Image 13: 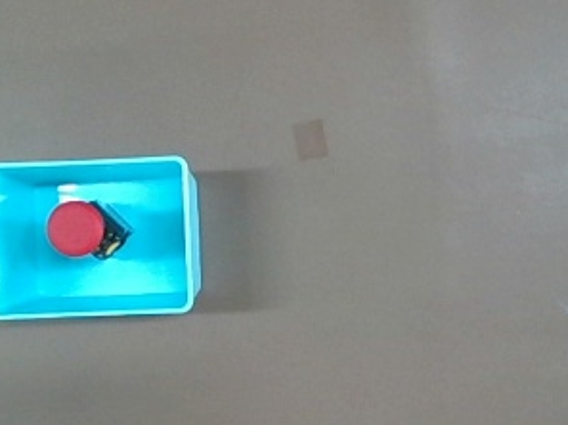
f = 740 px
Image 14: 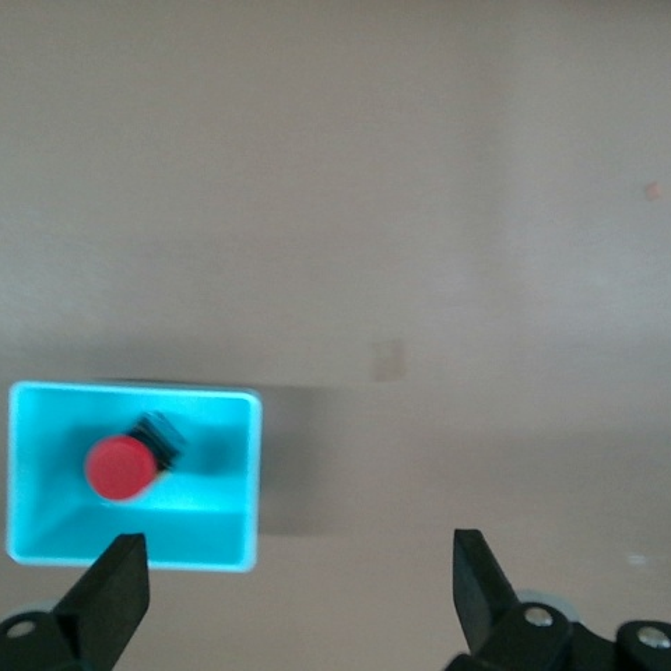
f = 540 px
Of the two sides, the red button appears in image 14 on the left.
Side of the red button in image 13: left.
